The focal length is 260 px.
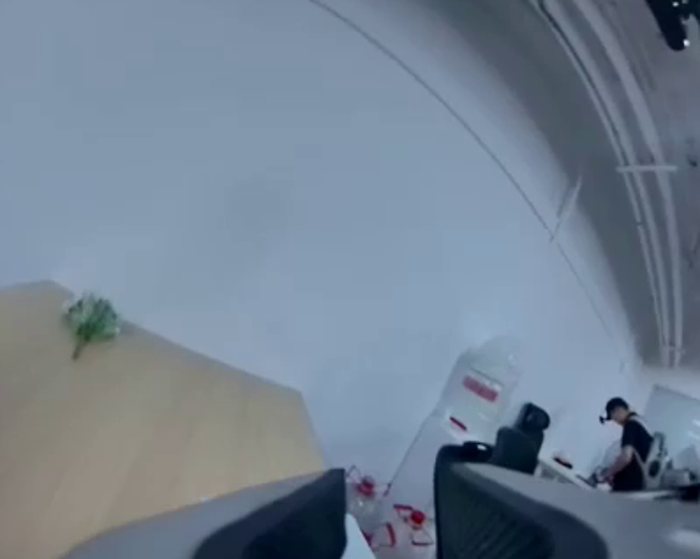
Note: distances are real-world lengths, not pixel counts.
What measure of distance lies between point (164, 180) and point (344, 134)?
533 millimetres

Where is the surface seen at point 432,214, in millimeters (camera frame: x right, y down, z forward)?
(289, -241, 935)

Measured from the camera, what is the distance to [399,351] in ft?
3.044

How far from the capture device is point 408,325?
0.932 meters

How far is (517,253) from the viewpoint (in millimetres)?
1051

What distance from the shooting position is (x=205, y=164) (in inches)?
27.86

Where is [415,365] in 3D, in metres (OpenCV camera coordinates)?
(0.246, 0.324, 0.947)

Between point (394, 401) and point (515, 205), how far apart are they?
978 millimetres

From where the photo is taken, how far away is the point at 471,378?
974 millimetres

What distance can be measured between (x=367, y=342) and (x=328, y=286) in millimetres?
237

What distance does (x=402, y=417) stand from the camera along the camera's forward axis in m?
0.943

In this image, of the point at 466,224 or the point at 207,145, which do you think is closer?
the point at 207,145

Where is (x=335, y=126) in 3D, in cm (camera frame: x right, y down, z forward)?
(-5.2, -48.1, 81.7)

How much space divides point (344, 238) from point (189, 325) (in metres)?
0.533

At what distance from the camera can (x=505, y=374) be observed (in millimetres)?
901

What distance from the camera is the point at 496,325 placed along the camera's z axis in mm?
1041

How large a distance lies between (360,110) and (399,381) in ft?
3.130

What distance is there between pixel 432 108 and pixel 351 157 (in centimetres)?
38.6

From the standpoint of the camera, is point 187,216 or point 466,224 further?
point 466,224

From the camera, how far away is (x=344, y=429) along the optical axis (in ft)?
2.896
